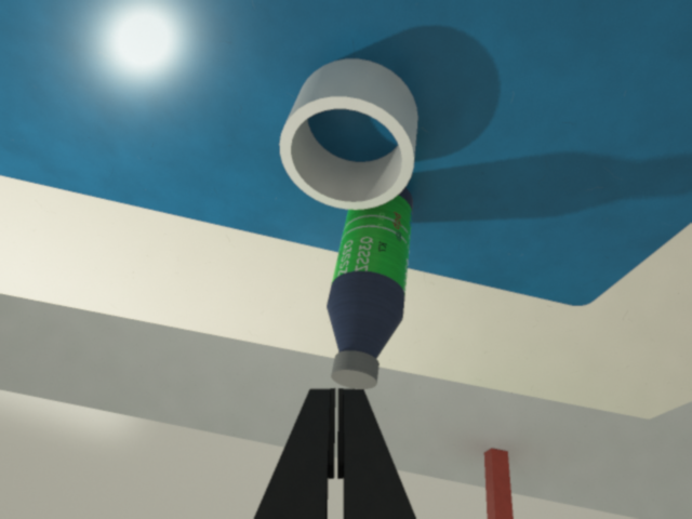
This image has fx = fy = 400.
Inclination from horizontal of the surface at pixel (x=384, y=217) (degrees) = 90°
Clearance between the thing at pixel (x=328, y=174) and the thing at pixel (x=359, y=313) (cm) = 1.0 centimeters
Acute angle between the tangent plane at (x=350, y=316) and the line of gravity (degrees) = 24°
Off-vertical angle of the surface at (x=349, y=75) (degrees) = 0°
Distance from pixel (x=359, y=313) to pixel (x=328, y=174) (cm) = 11.5 centimeters
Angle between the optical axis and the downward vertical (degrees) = 52°
